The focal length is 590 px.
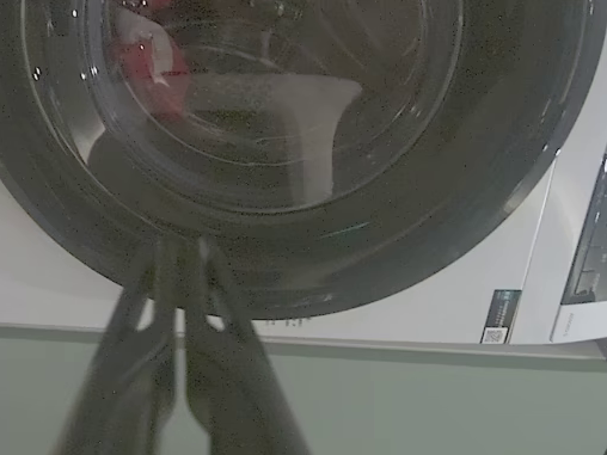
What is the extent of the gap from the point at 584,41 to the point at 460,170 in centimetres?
12.8

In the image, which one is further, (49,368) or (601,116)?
(49,368)

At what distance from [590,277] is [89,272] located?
1.637 ft

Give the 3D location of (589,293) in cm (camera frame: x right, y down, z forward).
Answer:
(27.7, 6.4, 62.8)

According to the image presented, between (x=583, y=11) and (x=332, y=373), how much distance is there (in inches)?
16.77

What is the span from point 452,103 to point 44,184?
0.355 meters

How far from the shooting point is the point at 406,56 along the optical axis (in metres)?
0.511

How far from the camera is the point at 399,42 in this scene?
0.509 metres

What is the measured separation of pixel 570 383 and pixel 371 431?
22.3cm

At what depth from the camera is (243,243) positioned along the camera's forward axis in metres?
0.555

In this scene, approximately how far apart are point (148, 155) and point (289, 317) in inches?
8.04

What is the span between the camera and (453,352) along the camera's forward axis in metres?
0.672

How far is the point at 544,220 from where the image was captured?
58.0cm

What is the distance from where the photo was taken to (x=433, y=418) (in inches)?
28.04

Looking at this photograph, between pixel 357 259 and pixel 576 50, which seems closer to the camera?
pixel 576 50

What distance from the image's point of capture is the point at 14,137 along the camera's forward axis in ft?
1.558

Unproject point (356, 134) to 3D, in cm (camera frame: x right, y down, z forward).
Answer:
(4.6, -8.3, 53.8)

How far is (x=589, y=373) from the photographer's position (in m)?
0.682

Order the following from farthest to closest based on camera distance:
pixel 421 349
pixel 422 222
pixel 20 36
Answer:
pixel 421 349
pixel 422 222
pixel 20 36

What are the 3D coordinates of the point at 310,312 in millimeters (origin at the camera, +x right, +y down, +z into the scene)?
(5, 80, 564)

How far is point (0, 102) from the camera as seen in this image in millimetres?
460

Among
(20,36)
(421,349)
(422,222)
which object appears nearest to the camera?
(20,36)

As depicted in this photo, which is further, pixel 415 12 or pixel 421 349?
pixel 421 349
